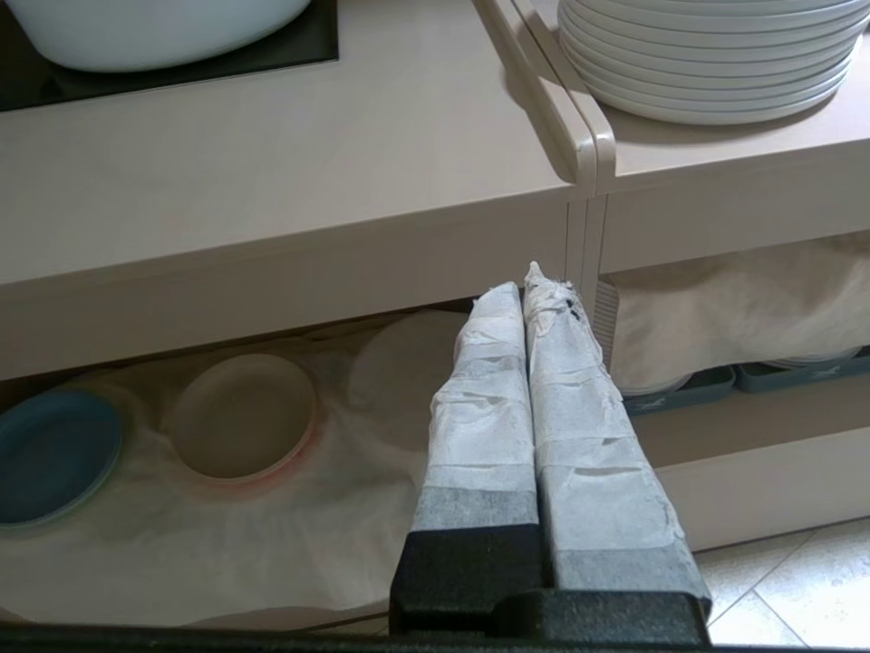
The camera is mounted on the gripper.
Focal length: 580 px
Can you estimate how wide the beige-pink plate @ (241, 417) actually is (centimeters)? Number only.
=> 19.4
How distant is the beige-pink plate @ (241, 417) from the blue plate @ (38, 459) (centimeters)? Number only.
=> 27.4
